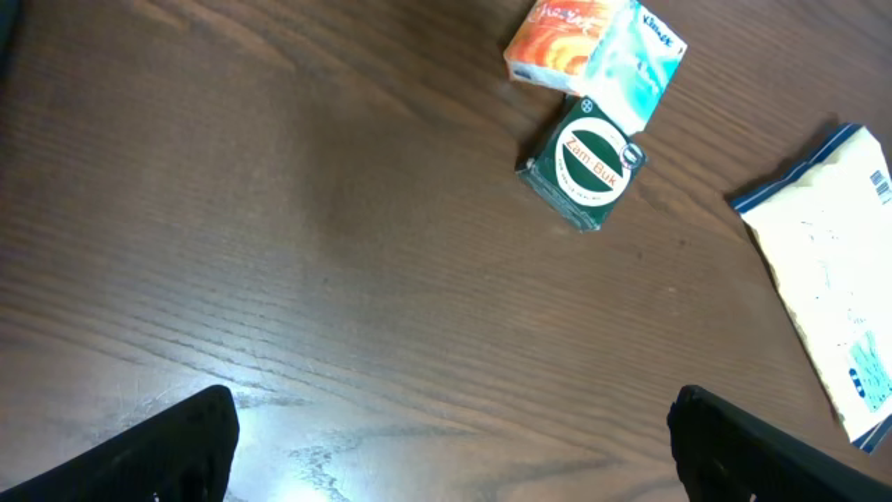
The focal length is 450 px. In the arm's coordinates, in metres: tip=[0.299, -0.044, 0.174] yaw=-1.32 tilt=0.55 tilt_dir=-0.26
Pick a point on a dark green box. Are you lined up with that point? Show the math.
Dark green box: at (580, 173)
Going straight down, the gripper lands at: (357, 313)
Error right in the picture ≈ 0.133 m
Error up in the picture ≈ 0.088 m
Picture right, in the arm's axes = (cos(yaw), sin(yaw)) = (cos(-1.32), sin(-1.32)) = (0.248, -0.969)
Picture up, in the arm's axes = (-sin(yaw), cos(yaw)) = (0.969, 0.248)
Move = error right × picture right + error up × picture up = 0.133 × (0.248, -0.969) + 0.088 × (0.969, 0.248) = (0.118, -0.107) m
Goal = tip + move = (0.299, -0.044) + (0.118, -0.107) = (0.417, -0.151) m
Length of the move = √(0.118² + (-0.107)²) = 0.159 m
Lined up (within 0.02 m)? 0.159 ≥ 0.02, so no
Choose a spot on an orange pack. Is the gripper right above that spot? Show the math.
Orange pack: at (565, 27)
Going straight down, the gripper lands at: (357, 313)
Error right in the picture ≈ 0.111 m
Error up in the picture ≈ 0.169 m
Picture right, in the arm's axes = (cos(yaw), sin(yaw)) = (cos(-1.32), sin(-1.32)) = (0.248, -0.969)
Picture up, in the arm's axes = (-sin(yaw), cos(yaw)) = (0.969, 0.248)
Move = error right × picture right + error up × picture up = 0.111 × (0.248, -0.969) + 0.169 × (0.969, 0.248) = (0.191, -0.066) m
Goal = tip + move = (0.299, -0.044) + (0.191, -0.066) = (0.490, -0.110) m
Length of the move = √(0.191² + (-0.066)²) = 0.202 m
Lined up (within 0.02 m)? 0.202 ≥ 0.02, so no
